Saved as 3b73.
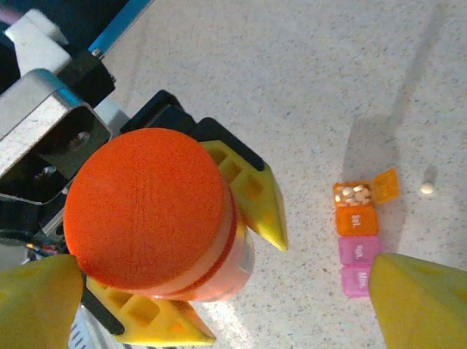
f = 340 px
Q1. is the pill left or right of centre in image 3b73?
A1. Right.

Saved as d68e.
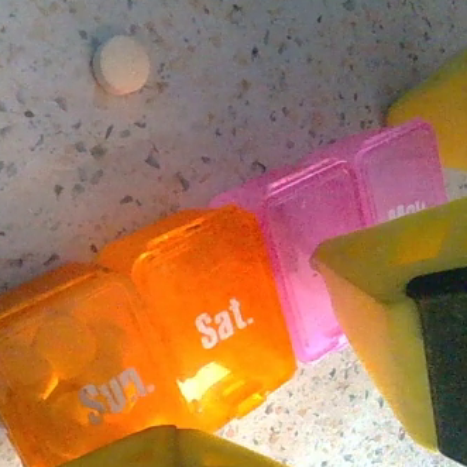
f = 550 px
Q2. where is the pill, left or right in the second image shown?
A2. Left.

